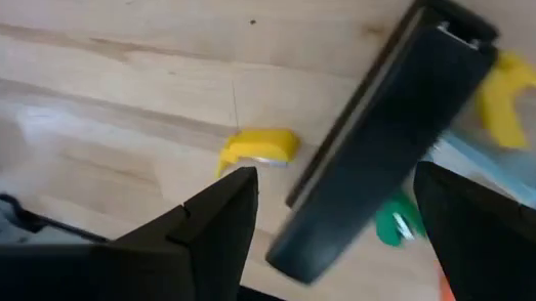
Question: What's the along-axis gap between the gripper tips and the yellow stapler remover located at (264,145)?
1) 1.8 inches
2) 3.1 inches
3) 8.9 inches
4) 5.3 inches
Answer: 2)

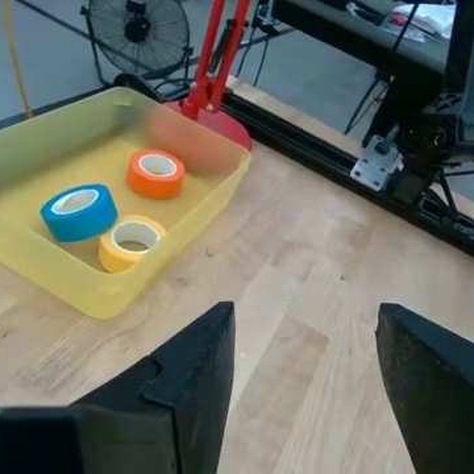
Question: What's the along-axis gap between the gripper tips and the orange roll located at (157,170)?
1) 10.2 inches
2) 6.7 inches
3) 15.5 inches
4) 4.4 inches
Answer: 3)

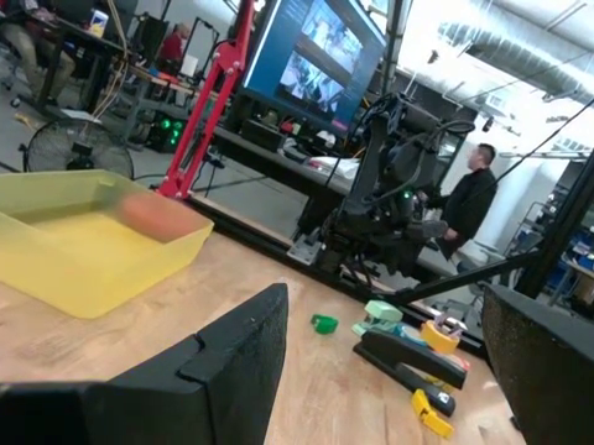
Question: What's the along-axis gap between the gripper tips and the yellow tray located at (29,251)?
1) 14.2 inches
2) 21.8 inches
3) 9.3 inches
4) 6.1 inches
Answer: 3)

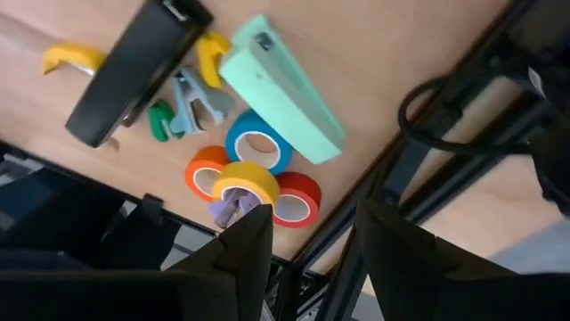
Question: What's the along-axis gap between the gripper tips and the mint-green stapler located at (262,70)?
1) 3.7 inches
2) 2.6 inches
Answer: 1)

